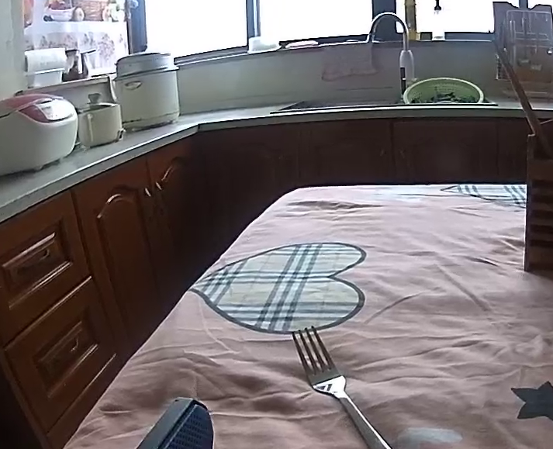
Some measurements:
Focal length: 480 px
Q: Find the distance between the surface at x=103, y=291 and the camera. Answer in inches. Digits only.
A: 49.6
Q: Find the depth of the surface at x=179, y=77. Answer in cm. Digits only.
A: 231.6
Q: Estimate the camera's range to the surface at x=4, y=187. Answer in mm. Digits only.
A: 1133
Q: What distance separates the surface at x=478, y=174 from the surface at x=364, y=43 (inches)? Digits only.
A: 33.0
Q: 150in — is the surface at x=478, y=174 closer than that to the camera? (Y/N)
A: Y.
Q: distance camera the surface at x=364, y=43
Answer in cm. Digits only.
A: 205.2
